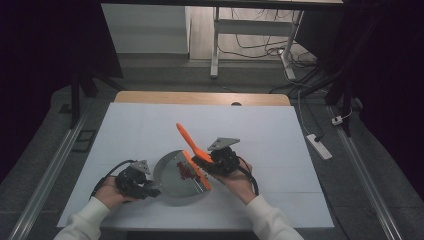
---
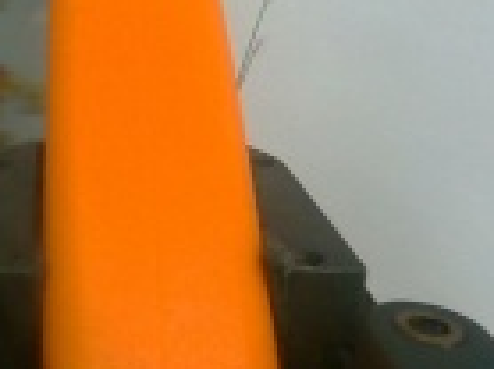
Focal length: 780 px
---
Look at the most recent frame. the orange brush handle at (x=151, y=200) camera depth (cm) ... 8
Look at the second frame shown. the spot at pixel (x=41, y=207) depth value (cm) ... 9
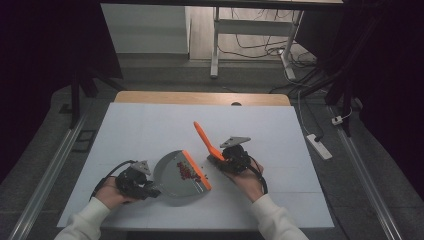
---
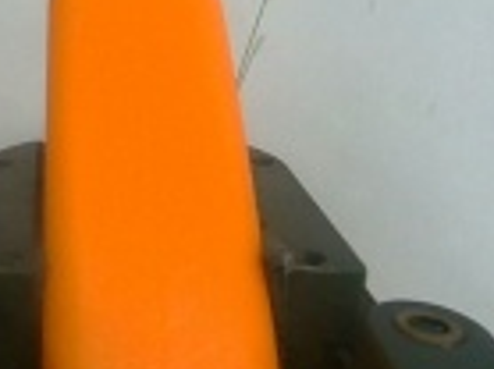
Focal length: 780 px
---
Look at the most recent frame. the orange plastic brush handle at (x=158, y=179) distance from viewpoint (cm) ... 8
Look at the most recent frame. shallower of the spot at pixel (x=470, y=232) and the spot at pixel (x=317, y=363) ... spot at pixel (x=317, y=363)
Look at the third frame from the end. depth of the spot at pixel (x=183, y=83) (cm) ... 9
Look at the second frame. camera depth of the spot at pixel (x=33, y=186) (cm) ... 9
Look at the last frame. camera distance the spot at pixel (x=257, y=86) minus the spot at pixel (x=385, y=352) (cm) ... 11
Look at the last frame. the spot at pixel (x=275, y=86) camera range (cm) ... 19
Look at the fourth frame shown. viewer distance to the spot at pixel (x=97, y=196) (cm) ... 8
